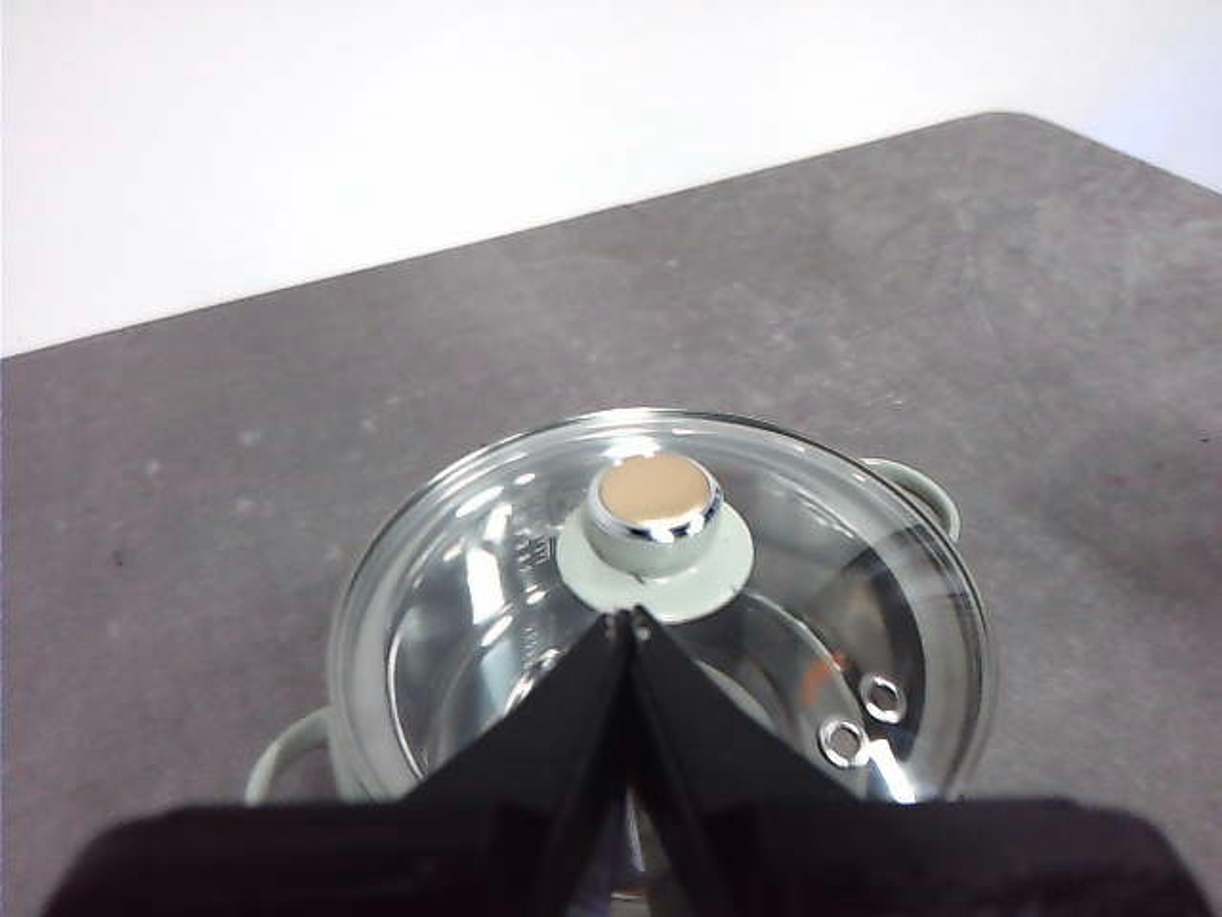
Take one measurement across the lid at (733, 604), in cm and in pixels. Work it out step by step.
Real size ≈ 24.7 cm
Opposite edges: (341, 603), (978, 605)
Size in pixels = √((978 − 341)² + (605 − 603)²) = 637 px
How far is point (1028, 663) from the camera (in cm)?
46.7
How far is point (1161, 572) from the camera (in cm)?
51.3
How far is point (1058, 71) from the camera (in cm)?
106.2
